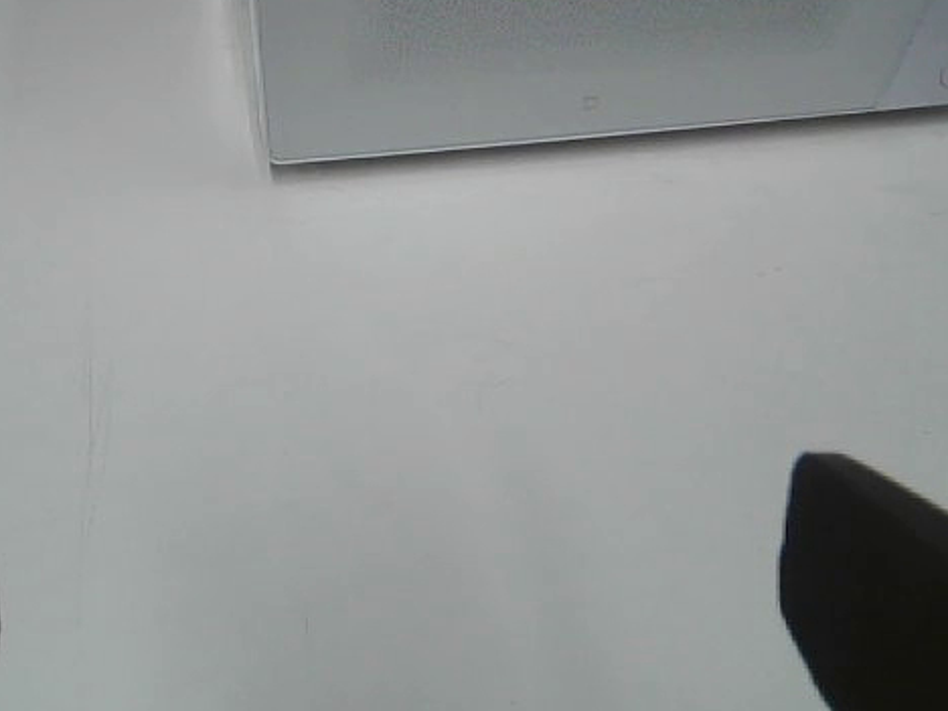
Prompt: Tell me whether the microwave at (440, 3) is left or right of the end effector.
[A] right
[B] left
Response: A

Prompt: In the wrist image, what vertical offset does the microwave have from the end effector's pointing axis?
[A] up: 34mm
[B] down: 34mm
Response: A

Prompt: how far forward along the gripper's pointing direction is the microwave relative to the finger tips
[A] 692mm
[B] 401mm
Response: B

